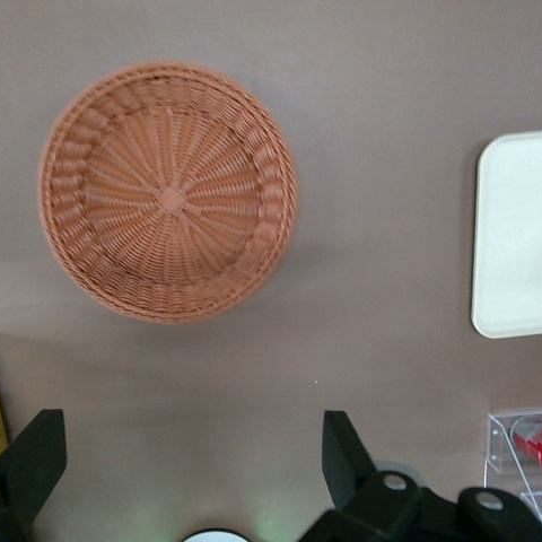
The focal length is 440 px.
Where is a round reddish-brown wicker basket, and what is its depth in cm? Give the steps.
Location: (167, 183)
Edges: (168, 63), (168, 322)
Span in pixels = 322 − 63 = 259 px
Real span ≈ 29.0 cm
Depth = focal length × real span ÷ span in pixels = 440 × 29.0 ÷ 259 = 49.3 cm
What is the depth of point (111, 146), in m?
0.53
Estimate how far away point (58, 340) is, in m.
0.60
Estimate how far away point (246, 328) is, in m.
0.60
